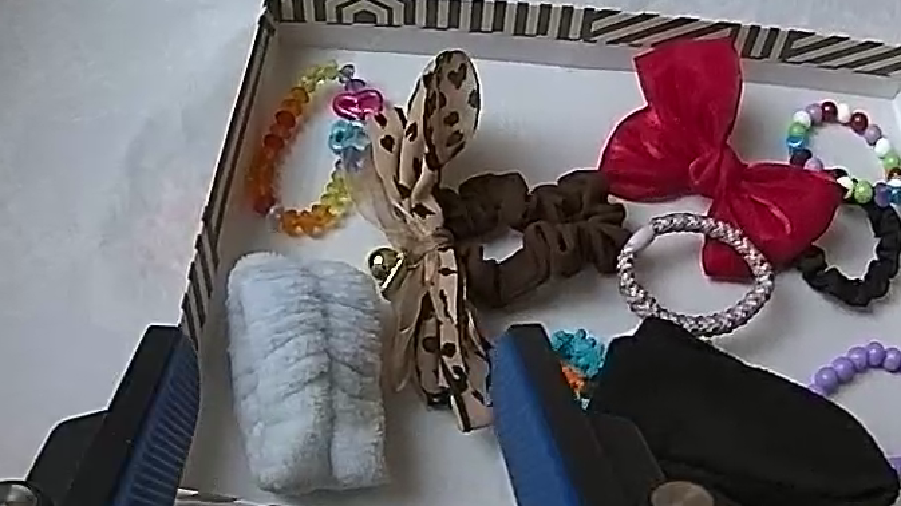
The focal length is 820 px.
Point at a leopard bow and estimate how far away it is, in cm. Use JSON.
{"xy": [433, 346], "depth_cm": 28.2}
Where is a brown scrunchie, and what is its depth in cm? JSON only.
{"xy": [566, 225], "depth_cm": 29.6}
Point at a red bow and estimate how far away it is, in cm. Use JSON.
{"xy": [671, 146], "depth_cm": 32.4}
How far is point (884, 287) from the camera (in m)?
0.284
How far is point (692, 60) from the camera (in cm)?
32.9
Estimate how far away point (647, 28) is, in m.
0.355
